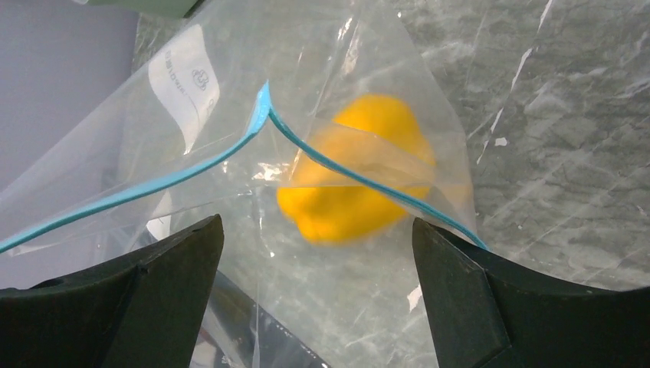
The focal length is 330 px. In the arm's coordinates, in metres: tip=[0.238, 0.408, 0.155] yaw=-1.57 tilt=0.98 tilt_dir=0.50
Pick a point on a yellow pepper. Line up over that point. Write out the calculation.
Yellow pepper: at (339, 214)
Where the gripper would land: (427, 198)
Offset right in the picture ≈ -0.033 m
Offset up in the picture ≈ -0.006 m
Picture right, in the arm's axes = (cos(yaw), sin(yaw)) = (cos(-1.57), sin(-1.57)) = (0.001, -1.000)
Picture up, in the arm's axes = (-sin(yaw), cos(yaw)) = (1.000, 0.001)
Move = offset right × picture right + offset up × picture up = -0.033 × (0.001, -1.000) + (-0.006) × (1.000, 0.001) = (-0.006, 0.033) m
Goal = tip + move = (0.238, 0.408) + (-0.006, 0.033) = (0.232, 0.441) m
Distance to move = √((-0.006)² + 0.033²) = 0.034 m
Lined up to begin with (within 0.02 m)? 0.034 ≥ 0.02, so no
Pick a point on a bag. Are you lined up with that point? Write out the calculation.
Bag: at (307, 65)
Where the gripper would land: (427, 198)
Offset right in the picture ≈ -0.116 m
Offset up in the picture ≈ 0.122 m
Picture right, in the arm's axes = (cos(yaw), sin(yaw)) = (cos(-1.57), sin(-1.57)) = (0.001, -1.000)
Picture up, in the arm's axes = (-sin(yaw), cos(yaw)) = (1.000, 0.001)
Move = offset right × picture right + offset up × picture up = -0.116 × (0.001, -1.000) + 0.122 × (1.000, 0.001) = (0.122, 0.116) m
Goal = tip + move = (0.238, 0.408) + (0.122, 0.116) = (0.360, 0.524) m
Distance to move = √(0.122² + 0.116²) = 0.168 m
Lined up (within 0.02 m)? 0.168 ≥ 0.02, so no
